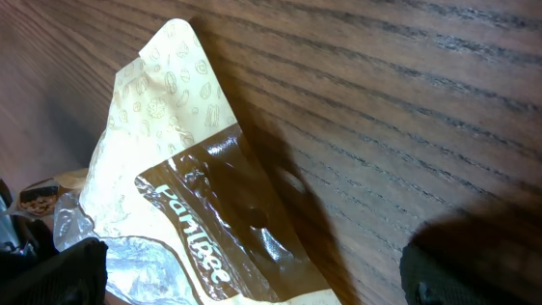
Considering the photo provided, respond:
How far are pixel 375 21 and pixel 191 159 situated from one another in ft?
0.251

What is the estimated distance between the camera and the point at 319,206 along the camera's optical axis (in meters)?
0.113

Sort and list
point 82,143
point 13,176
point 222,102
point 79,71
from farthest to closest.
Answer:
point 13,176 > point 82,143 > point 79,71 > point 222,102

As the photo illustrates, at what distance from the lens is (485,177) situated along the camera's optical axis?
77mm

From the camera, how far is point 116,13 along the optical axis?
0.482 feet

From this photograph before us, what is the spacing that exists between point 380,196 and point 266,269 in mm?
53

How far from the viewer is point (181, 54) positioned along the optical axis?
0.110m

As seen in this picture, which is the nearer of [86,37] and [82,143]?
[86,37]

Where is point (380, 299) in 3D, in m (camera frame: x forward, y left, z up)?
(0.112, -0.038, -0.052)

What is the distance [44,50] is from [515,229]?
0.280 m

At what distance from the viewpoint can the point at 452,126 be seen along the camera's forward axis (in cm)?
7.7

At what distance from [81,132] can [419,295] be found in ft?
0.789

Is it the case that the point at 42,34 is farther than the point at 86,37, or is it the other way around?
the point at 42,34

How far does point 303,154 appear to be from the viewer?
10.9 cm

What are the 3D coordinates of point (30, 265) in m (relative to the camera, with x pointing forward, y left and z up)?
(0.215, 0.170, -0.080)

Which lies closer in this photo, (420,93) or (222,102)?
(420,93)

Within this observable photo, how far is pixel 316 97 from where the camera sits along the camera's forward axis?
97 millimetres

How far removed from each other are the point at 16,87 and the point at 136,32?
0.244 metres

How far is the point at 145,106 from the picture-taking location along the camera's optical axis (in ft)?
0.396

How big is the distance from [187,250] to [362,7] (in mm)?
113

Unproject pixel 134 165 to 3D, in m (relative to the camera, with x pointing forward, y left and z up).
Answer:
(0.130, 0.058, -0.005)

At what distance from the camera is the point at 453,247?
89mm

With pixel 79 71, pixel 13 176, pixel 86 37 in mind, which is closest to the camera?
pixel 86 37
